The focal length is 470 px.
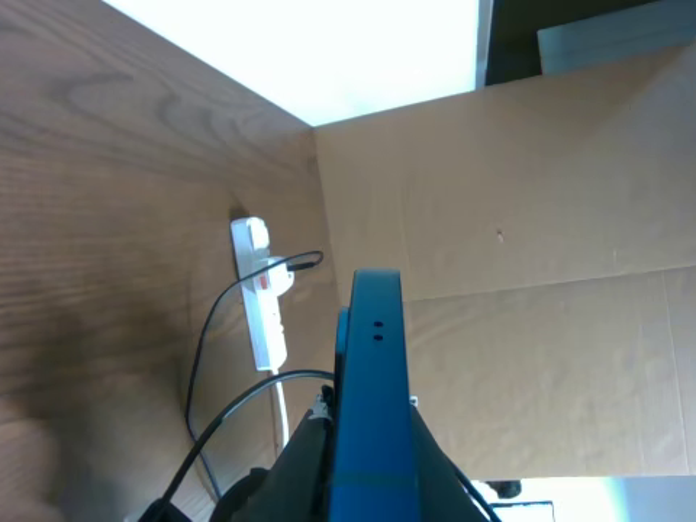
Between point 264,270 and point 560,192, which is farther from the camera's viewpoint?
point 560,192

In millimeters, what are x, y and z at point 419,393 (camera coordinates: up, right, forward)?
(-283, 154, 1002)

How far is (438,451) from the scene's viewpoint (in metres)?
0.073

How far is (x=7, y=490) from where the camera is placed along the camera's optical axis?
30.4 centimetres

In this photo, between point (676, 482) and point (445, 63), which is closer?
point (445, 63)

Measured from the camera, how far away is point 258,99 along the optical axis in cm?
78.9

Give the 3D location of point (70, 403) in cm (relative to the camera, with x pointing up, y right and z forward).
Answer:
(-10.6, -20.6, 35.7)

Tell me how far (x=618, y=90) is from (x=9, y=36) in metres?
0.913

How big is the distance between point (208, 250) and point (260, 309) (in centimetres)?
10.9

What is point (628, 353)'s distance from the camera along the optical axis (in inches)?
34.70

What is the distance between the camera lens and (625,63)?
84.3 cm

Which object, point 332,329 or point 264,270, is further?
point 332,329

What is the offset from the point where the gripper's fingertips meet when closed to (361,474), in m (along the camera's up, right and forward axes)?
(0.004, -0.001, -0.030)

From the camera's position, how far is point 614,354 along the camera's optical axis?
2.917 feet

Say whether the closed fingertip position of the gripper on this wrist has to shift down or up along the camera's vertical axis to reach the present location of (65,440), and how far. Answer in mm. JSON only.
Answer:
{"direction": "down", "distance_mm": 96}

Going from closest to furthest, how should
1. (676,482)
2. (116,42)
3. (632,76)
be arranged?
(116,42) < (632,76) < (676,482)

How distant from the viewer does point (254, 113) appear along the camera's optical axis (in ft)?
2.493

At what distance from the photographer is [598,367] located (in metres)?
0.899

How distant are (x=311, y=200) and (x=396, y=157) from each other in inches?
7.94

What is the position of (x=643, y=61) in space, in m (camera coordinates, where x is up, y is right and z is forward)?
(0.366, 0.541, 0.833)

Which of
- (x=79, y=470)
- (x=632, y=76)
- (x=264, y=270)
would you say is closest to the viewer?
(x=79, y=470)

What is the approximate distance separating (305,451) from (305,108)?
2.923 feet

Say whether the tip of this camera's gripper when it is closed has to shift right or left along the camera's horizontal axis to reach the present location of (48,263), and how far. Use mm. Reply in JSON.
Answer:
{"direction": "left", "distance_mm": 225}

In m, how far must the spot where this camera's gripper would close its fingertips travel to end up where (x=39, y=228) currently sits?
0.351

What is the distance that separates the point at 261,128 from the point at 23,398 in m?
0.562

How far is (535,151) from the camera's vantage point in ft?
2.953
